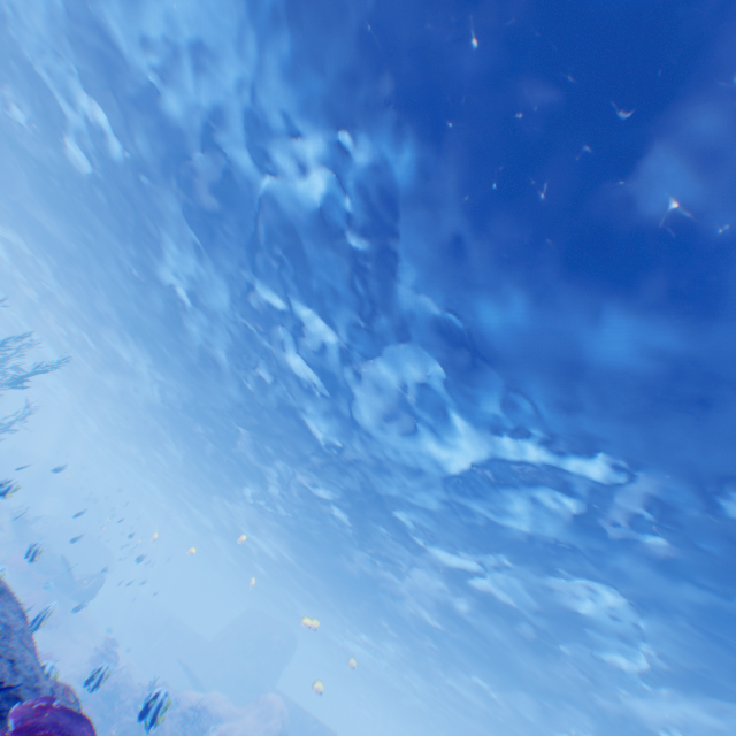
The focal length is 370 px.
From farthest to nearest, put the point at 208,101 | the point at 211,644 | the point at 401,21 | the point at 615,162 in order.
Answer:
the point at 211,644 → the point at 208,101 → the point at 401,21 → the point at 615,162

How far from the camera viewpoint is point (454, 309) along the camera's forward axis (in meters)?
9.38

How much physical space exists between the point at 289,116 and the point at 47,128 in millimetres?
12535

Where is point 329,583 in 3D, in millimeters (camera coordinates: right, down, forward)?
(-2918, 16333, 27875)

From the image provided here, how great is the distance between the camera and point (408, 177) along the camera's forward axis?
8.16 metres

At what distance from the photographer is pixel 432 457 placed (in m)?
13.1

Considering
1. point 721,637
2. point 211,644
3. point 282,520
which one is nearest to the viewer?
point 721,637

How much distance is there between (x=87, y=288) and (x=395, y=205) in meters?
20.8

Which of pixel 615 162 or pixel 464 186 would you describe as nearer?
pixel 615 162

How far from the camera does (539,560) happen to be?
1311 cm

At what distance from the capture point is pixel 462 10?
20.3 ft

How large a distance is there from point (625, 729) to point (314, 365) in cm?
2137

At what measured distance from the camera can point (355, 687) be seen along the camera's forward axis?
1802 inches

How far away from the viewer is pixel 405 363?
11312 millimetres

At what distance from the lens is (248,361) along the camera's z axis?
1616 cm

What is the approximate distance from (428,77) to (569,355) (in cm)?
645

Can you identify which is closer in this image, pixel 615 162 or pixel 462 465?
pixel 615 162

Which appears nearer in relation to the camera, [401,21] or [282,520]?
[401,21]

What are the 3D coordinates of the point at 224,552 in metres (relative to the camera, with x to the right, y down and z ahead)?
(-16.62, 21.43, 42.72)

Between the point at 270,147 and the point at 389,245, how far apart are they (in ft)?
13.3

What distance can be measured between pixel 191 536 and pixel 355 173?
53364mm

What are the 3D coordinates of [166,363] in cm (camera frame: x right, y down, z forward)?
(-1162, -23, 2119)

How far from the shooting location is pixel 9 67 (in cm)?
1360
